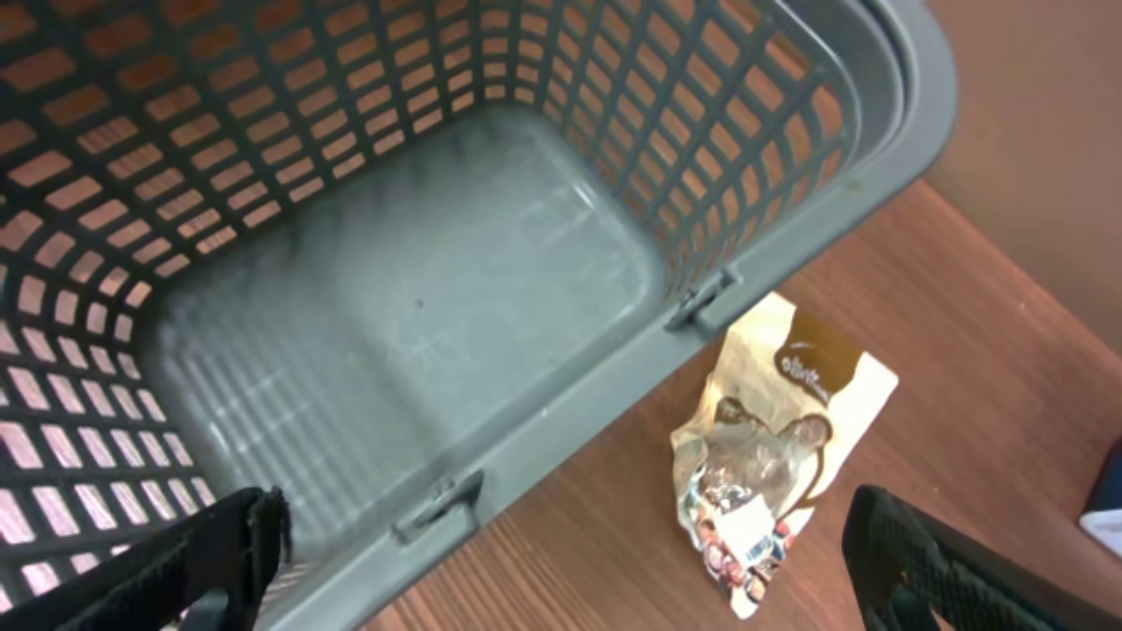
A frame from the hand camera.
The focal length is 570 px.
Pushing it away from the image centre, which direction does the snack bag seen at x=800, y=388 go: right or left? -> Right
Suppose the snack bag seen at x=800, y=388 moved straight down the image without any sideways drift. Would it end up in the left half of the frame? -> No
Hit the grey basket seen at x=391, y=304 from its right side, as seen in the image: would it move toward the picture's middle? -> No
